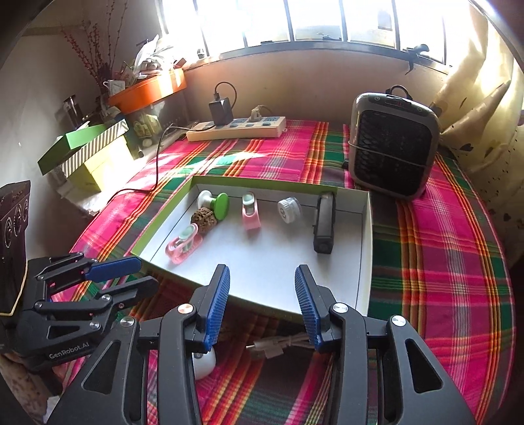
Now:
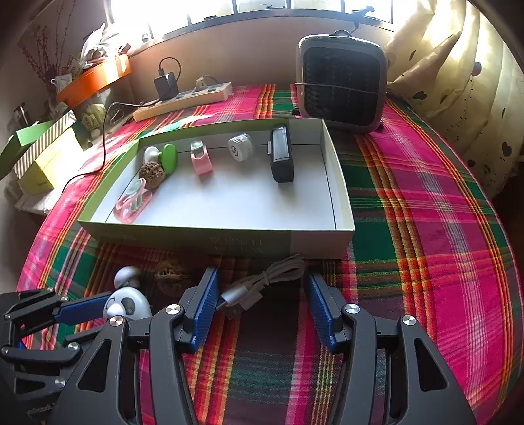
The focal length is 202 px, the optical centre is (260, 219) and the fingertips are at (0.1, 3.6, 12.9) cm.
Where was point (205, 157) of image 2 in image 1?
[255, 215]
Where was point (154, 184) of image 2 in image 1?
[205, 230]
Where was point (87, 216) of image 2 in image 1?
[140, 248]
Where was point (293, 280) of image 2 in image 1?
[310, 348]
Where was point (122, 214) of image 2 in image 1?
[173, 254]
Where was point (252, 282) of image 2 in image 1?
[278, 340]
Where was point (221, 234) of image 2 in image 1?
[261, 307]
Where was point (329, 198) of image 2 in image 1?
[358, 276]
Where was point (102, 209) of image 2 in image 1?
[153, 242]
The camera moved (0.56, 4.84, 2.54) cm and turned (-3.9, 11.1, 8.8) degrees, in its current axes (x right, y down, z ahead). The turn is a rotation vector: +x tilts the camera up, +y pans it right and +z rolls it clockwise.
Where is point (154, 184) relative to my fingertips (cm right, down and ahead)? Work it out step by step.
In image 1: (205, 230)
Lens distortion: too large to triangulate
Estimated depth ≈ 19.1 cm
Right of the camera ≈ -11.2 cm
Down from the camera ≈ -3.7 cm
From the fingertips = (right, down, depth) - fingertips = (-11.2, -3.7, 19.1) - (0.1, 3.6, 12.9) = (-11.3, -7.3, 6.2) cm
Between the fingers? no
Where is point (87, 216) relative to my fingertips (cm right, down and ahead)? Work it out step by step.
In image 1: (140, 248)
Lens distortion: too large to triangulate
Estimated depth ≈ 15.1 cm
Right of the camera ≈ -17.7 cm
Down from the camera ≈ -0.3 cm
From the fingertips = (right, down, depth) - fingertips = (-17.7, -0.3, 15.1) - (0.1, 3.6, 12.9) = (-17.8, -3.9, 2.2) cm
Between the fingers? no
